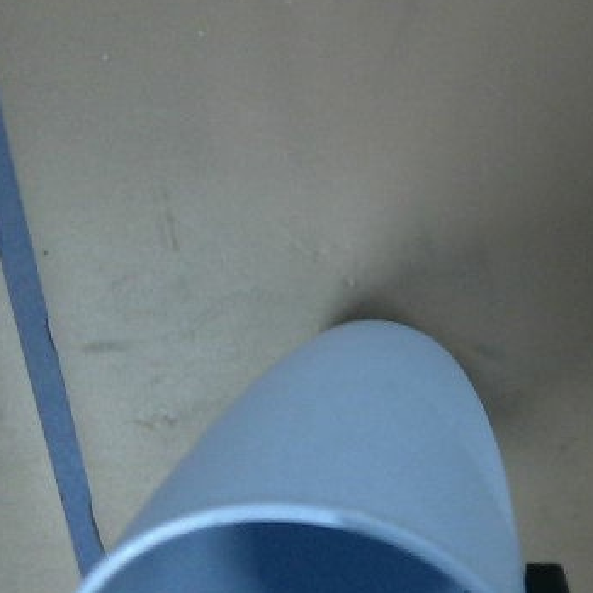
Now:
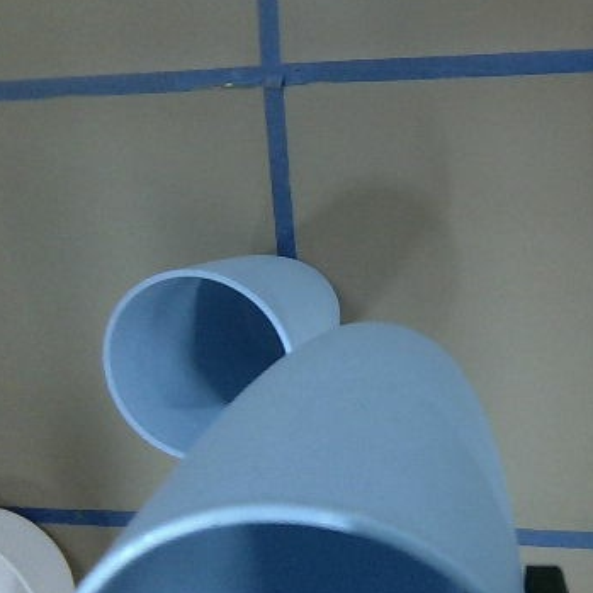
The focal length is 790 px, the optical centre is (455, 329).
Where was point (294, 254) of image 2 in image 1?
out of view
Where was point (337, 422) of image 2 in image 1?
moved
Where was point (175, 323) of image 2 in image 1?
out of view
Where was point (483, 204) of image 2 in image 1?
out of view
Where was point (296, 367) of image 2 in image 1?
moved
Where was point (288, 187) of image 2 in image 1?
out of view
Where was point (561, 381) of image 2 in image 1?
out of view
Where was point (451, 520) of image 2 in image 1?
moved
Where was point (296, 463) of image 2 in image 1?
moved
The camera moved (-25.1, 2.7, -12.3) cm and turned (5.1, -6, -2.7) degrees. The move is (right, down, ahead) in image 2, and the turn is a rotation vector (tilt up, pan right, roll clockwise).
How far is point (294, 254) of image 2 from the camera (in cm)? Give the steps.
Match in image 1: out of view, so can't triangulate
Depth ~ 39.5 cm
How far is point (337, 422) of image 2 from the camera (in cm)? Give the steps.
Match in image 1: it moved, so can't triangulate
Depth ~ 14.2 cm
